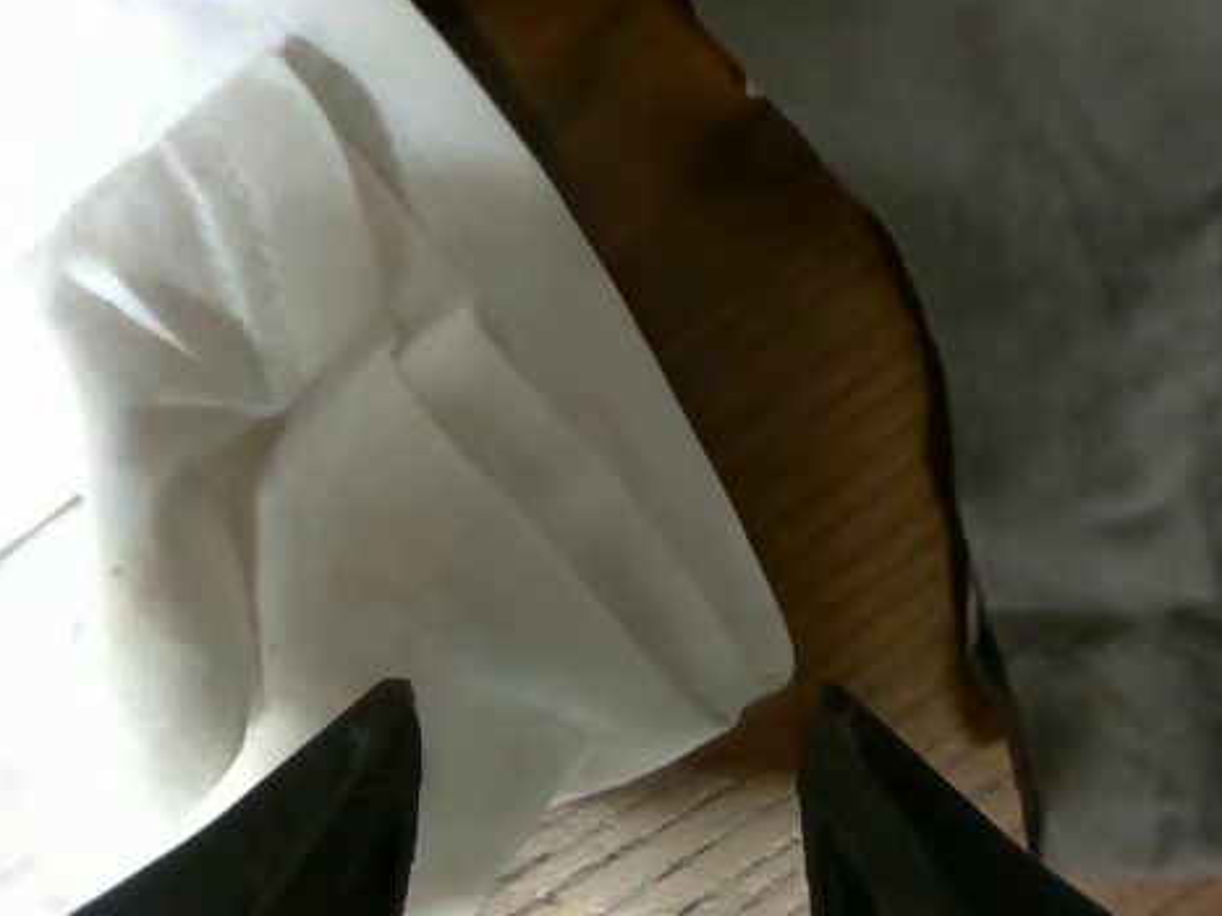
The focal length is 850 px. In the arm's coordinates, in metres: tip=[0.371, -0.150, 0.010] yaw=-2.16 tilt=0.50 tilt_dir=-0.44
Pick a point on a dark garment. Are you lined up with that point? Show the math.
Dark garment: at (1139, 147)
Spot straight below the gripper: (623, 708)
Gap right in the picture ≈ 0.054 m
Gap up in the picture ≈ 0.065 m
Picture right, in the arm's axes = (cos(yaw), sin(yaw)) = (cos(-2.16), sin(-2.16)) = (-0.556, -0.831)
Picture up, in the arm's axes = (-sin(yaw), cos(yaw)) = (0.831, -0.556)
Move = gap right × picture right + gap up × picture up = 0.054 × (-0.556, -0.831) + 0.065 × (0.831, -0.556) = (0.024, -0.081) m
Goal = tip + move = (0.371, -0.150) + (0.024, -0.081) = (0.395, -0.231) m
Distance to move = √(0.024² + (-0.081)²) = 0.084 m
Lined up (within 0.02 m)? 0.084 ≥ 0.02, so no
